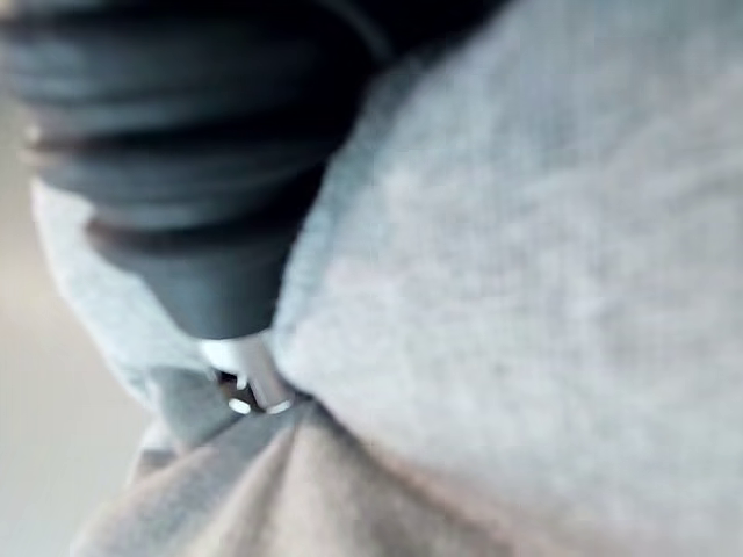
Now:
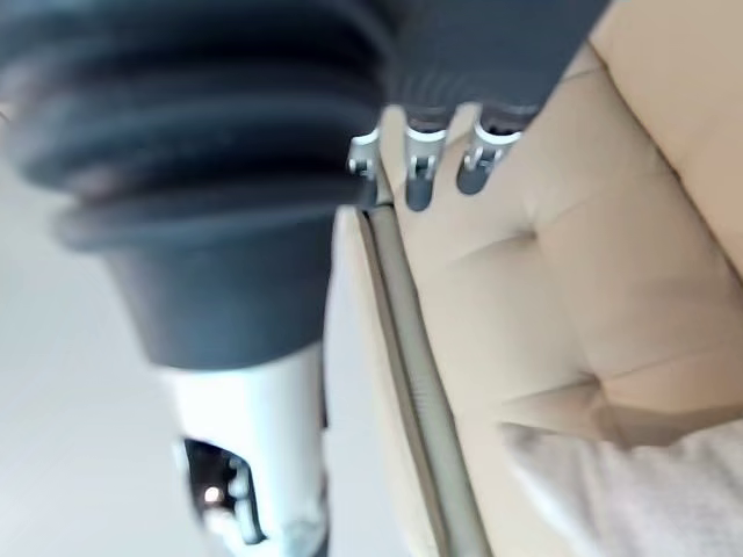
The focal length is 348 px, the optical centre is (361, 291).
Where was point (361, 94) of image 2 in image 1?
on the gripper
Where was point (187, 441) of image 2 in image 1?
moved
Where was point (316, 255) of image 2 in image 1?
on the gripper
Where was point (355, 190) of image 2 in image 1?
on the gripper
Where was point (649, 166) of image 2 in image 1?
out of view
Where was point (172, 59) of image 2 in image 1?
on the gripper
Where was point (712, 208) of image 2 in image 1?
out of view
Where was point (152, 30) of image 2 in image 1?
on the gripper
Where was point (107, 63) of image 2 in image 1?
on the gripper
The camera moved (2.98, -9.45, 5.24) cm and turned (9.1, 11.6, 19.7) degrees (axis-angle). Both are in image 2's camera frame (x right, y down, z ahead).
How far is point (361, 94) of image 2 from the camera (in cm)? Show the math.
In image 1: it moves with the camera, so can't triangulate
Depth ≈ 6.5 cm
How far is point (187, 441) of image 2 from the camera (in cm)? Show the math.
In image 1: it moved, so can't triangulate
Depth ≈ 10.5 cm
